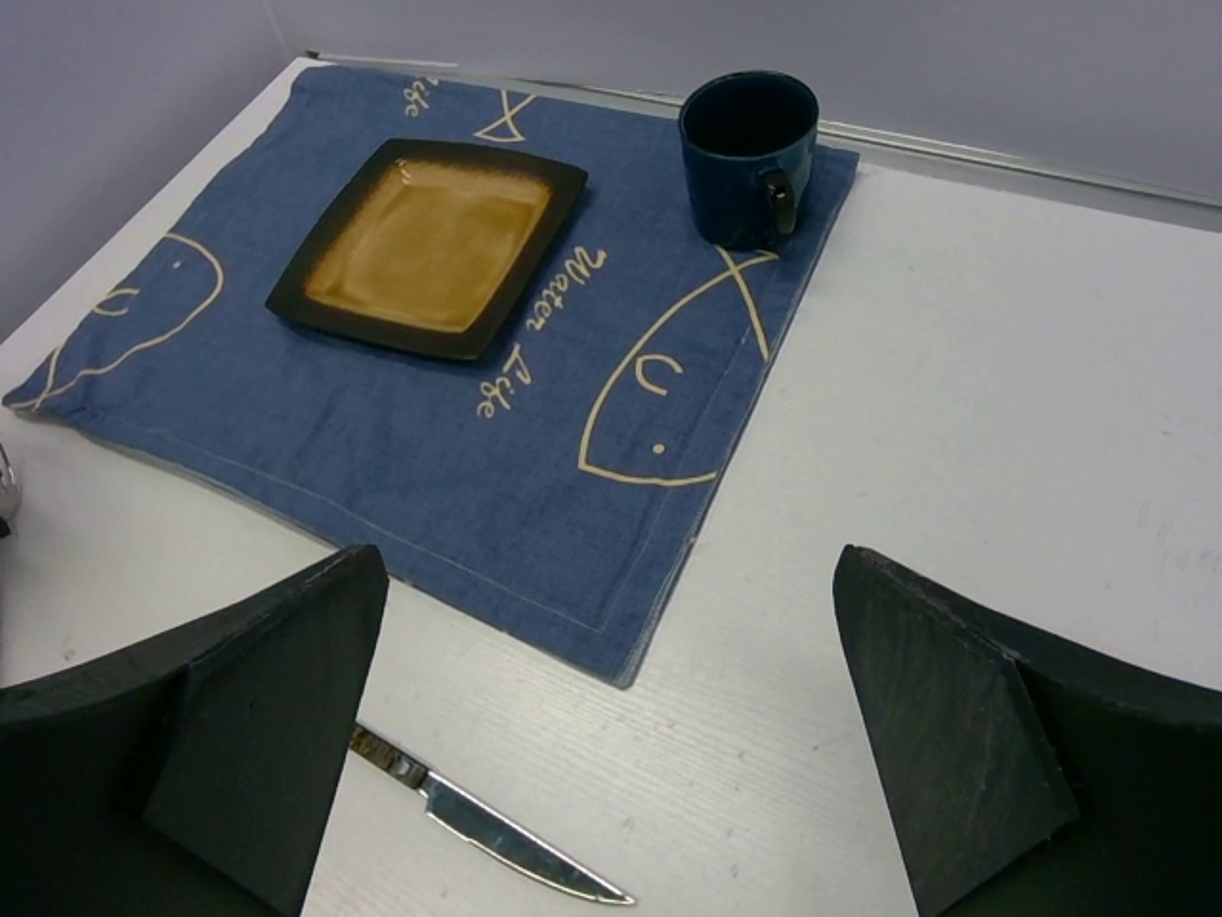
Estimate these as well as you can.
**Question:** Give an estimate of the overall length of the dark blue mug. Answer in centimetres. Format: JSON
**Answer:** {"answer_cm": 11.4}

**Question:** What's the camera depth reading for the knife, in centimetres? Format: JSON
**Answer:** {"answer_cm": 36.6}

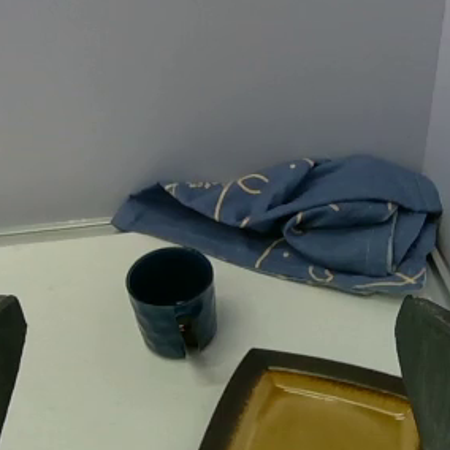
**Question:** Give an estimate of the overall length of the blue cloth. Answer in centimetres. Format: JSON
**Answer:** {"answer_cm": 34.7}

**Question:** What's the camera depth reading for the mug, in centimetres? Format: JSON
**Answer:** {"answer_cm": 67.7}

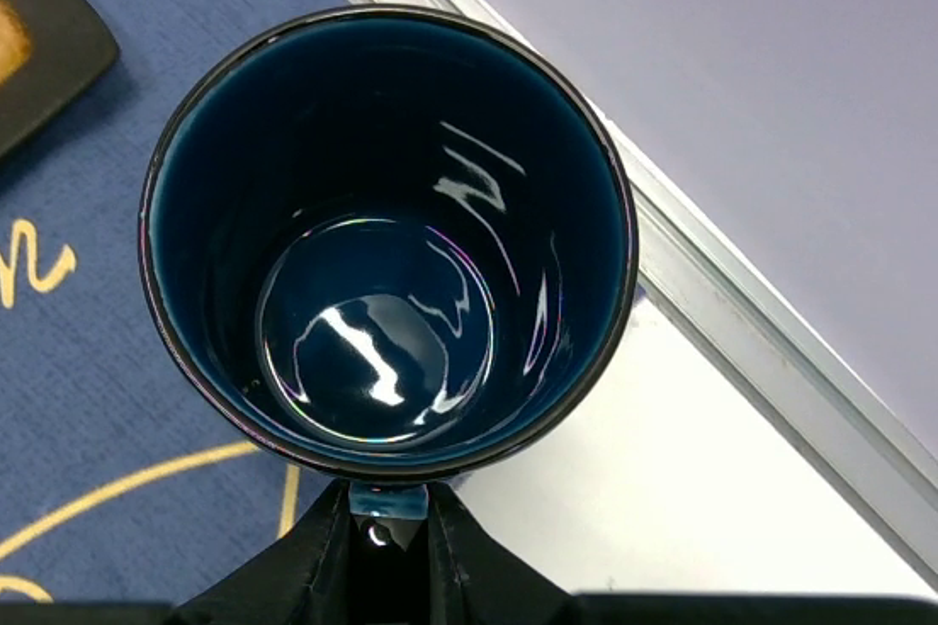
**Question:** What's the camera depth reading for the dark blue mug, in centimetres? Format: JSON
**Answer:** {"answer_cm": 16.9}

